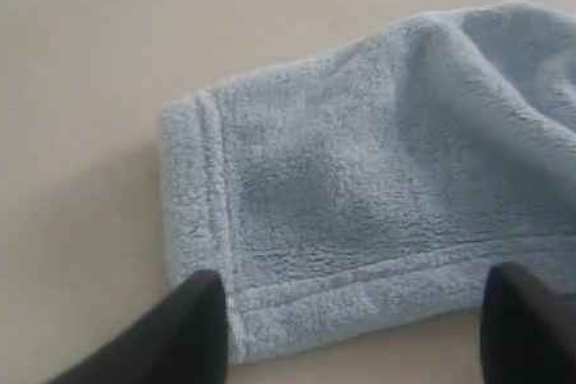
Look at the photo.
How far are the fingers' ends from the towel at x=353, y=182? 126 mm
